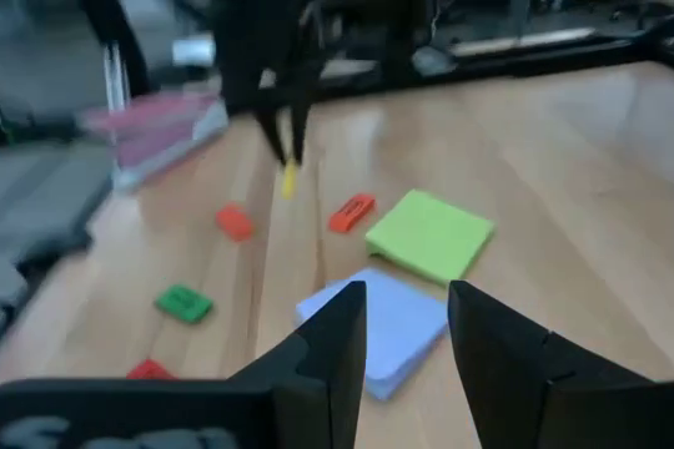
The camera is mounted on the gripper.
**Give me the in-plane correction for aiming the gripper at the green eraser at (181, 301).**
Left by 14.3 cm, then down by 9.5 cm

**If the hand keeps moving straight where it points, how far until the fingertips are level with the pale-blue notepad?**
12.3 cm

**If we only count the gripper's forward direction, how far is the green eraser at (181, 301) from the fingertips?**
15.4 cm

